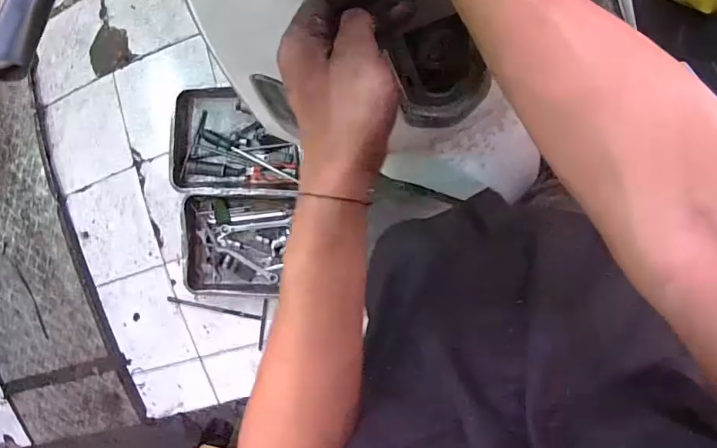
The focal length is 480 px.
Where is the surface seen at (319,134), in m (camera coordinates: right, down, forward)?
(-0.022, -0.050, 0.262)

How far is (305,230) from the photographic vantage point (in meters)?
0.273

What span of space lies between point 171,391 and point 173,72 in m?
0.941

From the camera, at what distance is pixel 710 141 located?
0.153 m

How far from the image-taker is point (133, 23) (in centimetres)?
117.9

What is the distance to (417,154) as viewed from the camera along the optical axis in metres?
0.708

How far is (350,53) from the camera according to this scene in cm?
25.9

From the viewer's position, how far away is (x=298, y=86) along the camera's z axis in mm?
265

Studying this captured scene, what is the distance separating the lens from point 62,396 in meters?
1.333

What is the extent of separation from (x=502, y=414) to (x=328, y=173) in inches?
6.30

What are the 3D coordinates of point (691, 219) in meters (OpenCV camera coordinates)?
(0.132, -0.005, 0.155)

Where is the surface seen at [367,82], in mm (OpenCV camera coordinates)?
(4, -79, 255)

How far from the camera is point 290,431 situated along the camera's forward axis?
287 mm

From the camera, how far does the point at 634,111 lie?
0.171 metres

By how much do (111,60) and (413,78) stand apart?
1101 millimetres
